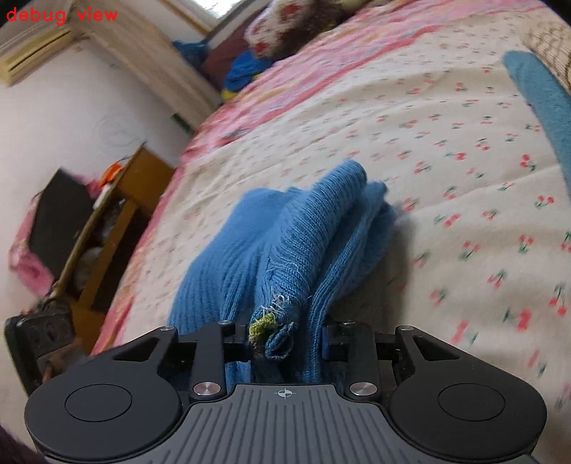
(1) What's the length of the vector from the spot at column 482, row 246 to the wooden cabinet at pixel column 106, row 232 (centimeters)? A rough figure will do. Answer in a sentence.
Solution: Going straight from the spot at column 482, row 246 to the wooden cabinet at pixel column 106, row 232 covers 153 cm.
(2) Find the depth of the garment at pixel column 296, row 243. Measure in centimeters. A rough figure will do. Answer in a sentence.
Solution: The garment at pixel column 296, row 243 sits 13 cm from the camera.
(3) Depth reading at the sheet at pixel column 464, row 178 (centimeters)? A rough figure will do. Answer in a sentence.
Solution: From the viewpoint of this photo, the sheet at pixel column 464, row 178 is 18 cm away.
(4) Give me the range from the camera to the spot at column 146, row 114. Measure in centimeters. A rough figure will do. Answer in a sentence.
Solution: The spot at column 146, row 114 has a depth from the camera of 201 cm.
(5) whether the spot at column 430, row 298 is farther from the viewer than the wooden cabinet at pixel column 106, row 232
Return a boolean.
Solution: False
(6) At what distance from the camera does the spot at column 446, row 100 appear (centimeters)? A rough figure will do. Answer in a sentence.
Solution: From the lens, the spot at column 446, row 100 is about 23 cm away.
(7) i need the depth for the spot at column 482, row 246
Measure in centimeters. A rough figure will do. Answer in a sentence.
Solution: Looking through the camera, the spot at column 482, row 246 is about 14 cm away.
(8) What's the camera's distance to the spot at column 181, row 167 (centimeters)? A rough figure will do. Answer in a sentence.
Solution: The photo places the spot at column 181, row 167 at a depth of 104 cm.
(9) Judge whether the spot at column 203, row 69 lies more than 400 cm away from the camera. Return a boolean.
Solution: False
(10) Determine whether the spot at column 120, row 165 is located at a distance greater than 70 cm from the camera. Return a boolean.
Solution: True
